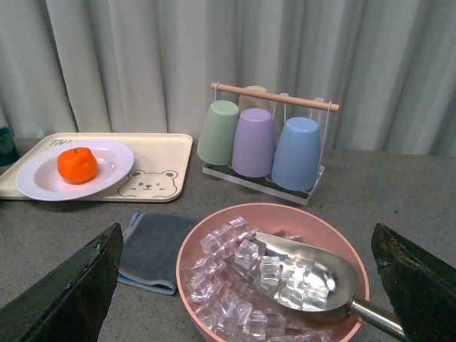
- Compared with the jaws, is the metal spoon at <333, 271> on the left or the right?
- Right
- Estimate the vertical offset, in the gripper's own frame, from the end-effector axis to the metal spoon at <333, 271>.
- Down 184 millimetres
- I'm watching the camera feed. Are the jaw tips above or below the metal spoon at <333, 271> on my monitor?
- Above
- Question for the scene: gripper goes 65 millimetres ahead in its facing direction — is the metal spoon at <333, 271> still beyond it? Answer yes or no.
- Yes
